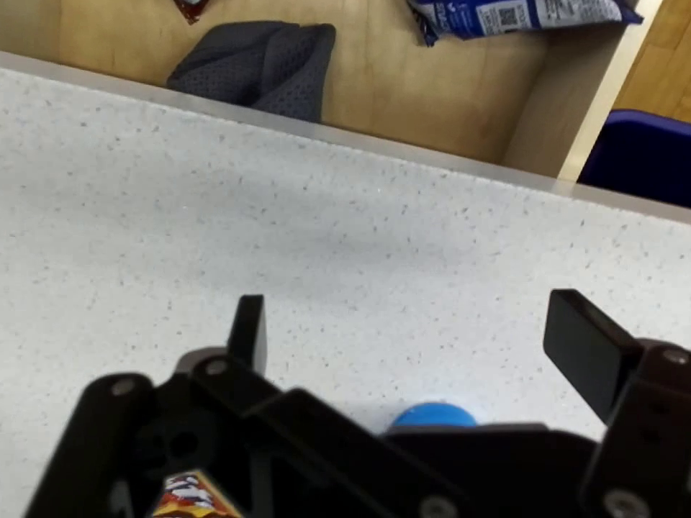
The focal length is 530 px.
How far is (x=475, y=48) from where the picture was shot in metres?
0.380

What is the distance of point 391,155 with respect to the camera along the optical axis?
25.9cm

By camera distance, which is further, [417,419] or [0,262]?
[417,419]

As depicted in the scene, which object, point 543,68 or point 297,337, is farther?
point 543,68

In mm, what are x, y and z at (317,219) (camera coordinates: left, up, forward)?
(14, 21, 269)

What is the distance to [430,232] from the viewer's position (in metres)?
0.275

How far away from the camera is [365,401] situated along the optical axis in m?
0.325

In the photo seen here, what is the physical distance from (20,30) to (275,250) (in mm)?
218

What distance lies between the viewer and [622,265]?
0.945 ft

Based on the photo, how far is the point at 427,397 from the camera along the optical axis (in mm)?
325

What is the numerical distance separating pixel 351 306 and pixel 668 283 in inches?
6.66

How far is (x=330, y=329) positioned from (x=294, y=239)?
6.0 cm

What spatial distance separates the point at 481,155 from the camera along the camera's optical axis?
41.6 centimetres

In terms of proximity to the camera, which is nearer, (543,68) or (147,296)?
(147,296)

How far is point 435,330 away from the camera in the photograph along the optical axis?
30.3 centimetres

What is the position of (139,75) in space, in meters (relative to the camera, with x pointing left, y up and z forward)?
(0.152, 0.136, 0.377)

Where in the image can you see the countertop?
[94, 238]

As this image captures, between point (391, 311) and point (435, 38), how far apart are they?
0.197 metres
